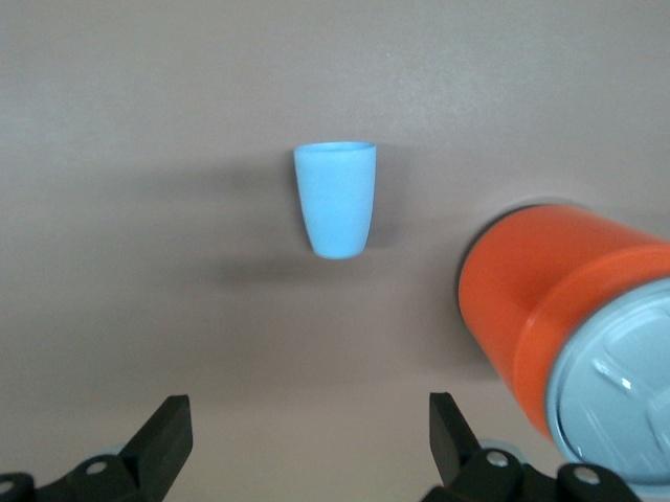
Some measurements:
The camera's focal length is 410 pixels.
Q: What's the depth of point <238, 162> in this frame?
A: 0.427 meters
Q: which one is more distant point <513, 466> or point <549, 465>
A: point <549, 465>
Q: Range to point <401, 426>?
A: 0.516 meters
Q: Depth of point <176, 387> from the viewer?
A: 0.510 meters
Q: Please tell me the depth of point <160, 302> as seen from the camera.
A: 0.477 meters
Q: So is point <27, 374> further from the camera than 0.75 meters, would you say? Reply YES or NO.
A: NO
